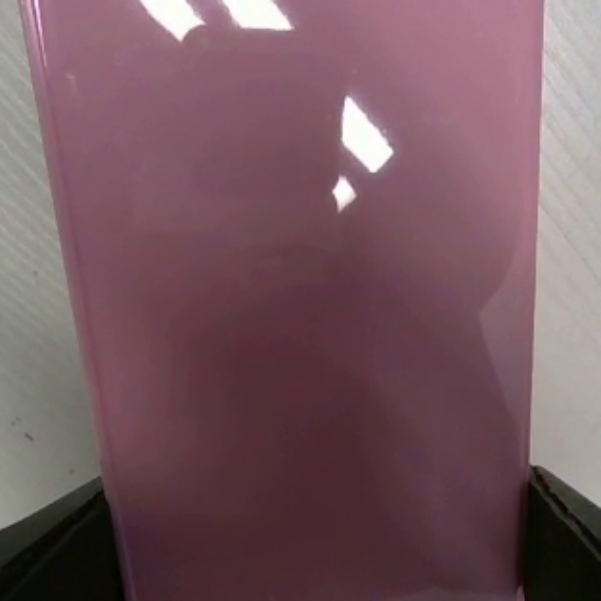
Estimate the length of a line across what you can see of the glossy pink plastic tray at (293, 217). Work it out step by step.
True size: about 6.9 cm
Edges: (89, 378), (529, 378)
Size in pixels = 529 - 89 = 440 px
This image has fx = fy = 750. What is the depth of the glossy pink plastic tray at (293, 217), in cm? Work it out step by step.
Depth = focal length * true size / size in pixels = 750 * 6.9 / 440 = 11.8 cm
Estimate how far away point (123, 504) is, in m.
0.119
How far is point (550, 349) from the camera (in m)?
0.197
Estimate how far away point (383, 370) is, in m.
0.119
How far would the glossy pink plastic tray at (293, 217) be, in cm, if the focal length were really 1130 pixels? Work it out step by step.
Depth = focal length * true size / size in pixels = 1130 * 6.9 / 440 = 17.7 cm
